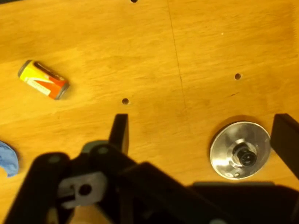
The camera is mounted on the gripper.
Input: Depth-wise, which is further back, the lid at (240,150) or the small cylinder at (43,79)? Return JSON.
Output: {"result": "lid"}
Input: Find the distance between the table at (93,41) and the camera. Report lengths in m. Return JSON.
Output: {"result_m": 0.342}
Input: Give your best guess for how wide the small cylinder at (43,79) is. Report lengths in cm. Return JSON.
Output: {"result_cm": 2.8}
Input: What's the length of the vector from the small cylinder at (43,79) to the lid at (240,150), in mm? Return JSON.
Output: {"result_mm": 289}
